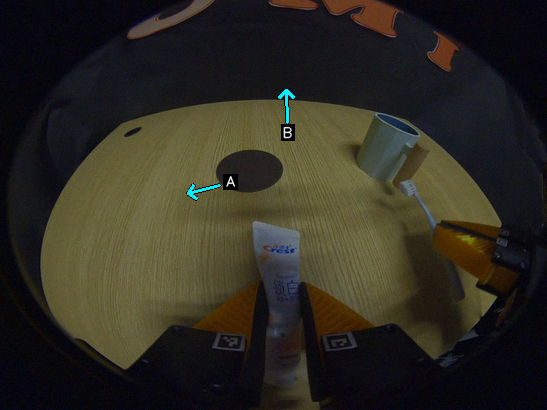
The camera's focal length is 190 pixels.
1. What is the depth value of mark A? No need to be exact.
Roughly 8 inches.
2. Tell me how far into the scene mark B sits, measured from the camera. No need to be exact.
Roughly 20 inches.
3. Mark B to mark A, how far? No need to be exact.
Roughly 21 inches.
